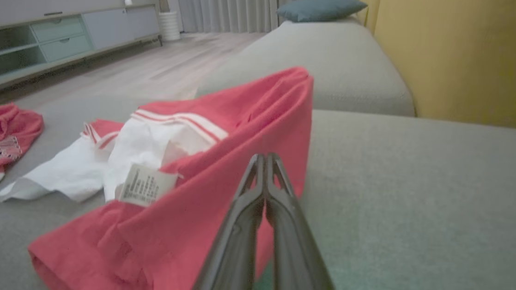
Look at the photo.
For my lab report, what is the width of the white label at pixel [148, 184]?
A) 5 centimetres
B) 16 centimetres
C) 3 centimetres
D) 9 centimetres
C

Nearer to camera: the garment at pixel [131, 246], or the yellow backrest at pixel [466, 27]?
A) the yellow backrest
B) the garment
B

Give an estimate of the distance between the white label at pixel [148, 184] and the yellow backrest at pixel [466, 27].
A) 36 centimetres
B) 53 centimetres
B

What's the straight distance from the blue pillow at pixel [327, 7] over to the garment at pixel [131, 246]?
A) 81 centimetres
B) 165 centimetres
B

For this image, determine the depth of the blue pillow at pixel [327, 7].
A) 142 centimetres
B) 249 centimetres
A

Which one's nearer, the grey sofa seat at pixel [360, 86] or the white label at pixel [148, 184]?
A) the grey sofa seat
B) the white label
B

